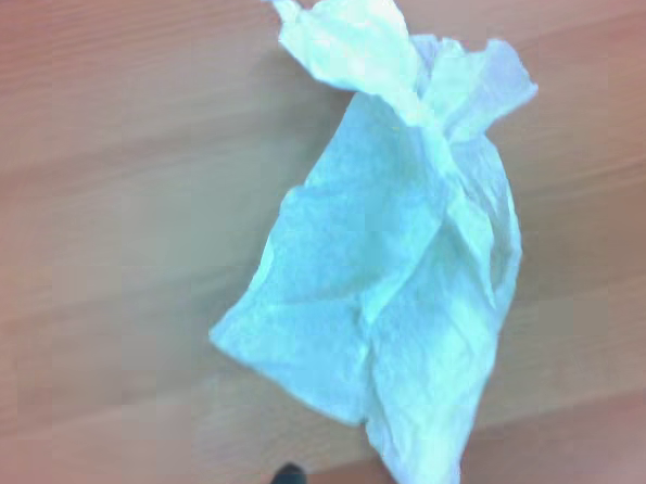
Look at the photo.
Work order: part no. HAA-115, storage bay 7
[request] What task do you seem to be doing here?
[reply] I may be about to pick up or straighten the crumpled sheet, though no action is clearly under way.
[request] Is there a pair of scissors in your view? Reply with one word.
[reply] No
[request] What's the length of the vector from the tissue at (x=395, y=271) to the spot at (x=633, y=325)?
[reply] 3.8 inches
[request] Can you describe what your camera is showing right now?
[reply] A crumpled, pale blue-green piece of thin tissue-like material lies on a wood-grain surface, with a small dark object at the bottom edge of the view.
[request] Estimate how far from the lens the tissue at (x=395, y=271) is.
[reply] 9.6 inches
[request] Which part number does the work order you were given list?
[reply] Part number HAA-115
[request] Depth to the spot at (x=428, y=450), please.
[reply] 9.2 inches
